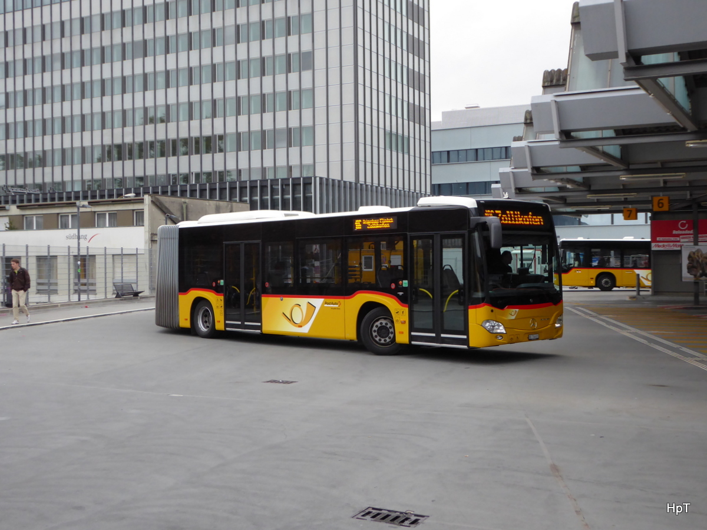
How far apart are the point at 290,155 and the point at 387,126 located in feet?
28.6

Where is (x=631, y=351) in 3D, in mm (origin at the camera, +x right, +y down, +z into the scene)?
(5269, 1645, 14734)

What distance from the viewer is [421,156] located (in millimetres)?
70875

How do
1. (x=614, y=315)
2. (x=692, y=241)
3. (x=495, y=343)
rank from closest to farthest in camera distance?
1. (x=495, y=343)
2. (x=614, y=315)
3. (x=692, y=241)

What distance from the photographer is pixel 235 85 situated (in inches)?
2469

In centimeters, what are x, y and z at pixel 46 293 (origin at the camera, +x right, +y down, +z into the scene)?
(-1333, 124, 3384)

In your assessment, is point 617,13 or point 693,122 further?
point 693,122

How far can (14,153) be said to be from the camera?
2830 inches

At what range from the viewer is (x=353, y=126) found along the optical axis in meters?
59.5

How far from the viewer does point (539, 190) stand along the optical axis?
28.0 metres

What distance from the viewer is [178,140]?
215ft

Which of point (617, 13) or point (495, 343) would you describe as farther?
point (495, 343)

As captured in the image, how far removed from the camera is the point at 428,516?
516 centimetres

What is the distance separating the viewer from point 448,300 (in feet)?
43.8

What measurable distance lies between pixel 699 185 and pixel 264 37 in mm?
43042

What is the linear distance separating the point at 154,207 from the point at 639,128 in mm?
30046

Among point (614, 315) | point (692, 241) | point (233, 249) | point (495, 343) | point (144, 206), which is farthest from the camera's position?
point (144, 206)

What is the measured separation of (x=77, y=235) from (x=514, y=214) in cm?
3332

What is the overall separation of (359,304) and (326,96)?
47468mm

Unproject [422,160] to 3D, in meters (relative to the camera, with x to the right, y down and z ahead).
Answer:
(6.27, -9.55, 71.06)

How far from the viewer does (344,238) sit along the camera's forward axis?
1507cm

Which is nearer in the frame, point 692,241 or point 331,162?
point 692,241

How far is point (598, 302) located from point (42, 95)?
56515mm
